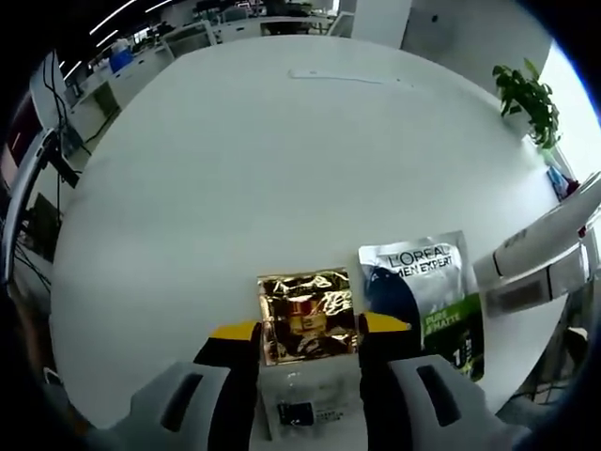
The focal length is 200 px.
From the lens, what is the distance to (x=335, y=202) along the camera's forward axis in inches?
6.54

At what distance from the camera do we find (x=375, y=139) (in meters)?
0.21

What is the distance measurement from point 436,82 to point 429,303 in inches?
24.88

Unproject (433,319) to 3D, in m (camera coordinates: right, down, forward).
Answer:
(0.100, 0.074, 0.119)

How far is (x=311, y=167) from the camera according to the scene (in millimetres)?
183

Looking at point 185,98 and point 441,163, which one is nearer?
point 441,163

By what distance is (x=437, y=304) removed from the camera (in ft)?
0.41

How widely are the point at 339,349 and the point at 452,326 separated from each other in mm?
103

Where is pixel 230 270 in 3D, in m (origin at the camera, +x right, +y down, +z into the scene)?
(-0.055, 0.033, 0.138)

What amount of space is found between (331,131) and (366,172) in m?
0.07

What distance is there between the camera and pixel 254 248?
146 millimetres

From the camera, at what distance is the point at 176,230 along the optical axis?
149 mm

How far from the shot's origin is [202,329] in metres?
0.12

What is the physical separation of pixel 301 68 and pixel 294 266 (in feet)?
1.27

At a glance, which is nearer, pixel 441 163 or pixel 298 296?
pixel 298 296

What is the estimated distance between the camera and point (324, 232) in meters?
0.15

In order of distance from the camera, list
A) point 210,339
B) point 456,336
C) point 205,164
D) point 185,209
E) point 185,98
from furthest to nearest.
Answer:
point 185,98 > point 205,164 > point 185,209 > point 456,336 > point 210,339

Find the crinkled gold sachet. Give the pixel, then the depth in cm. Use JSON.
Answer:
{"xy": [306, 314], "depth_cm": 10.9}

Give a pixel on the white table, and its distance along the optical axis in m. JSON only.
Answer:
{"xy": [281, 168], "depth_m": 0.181}
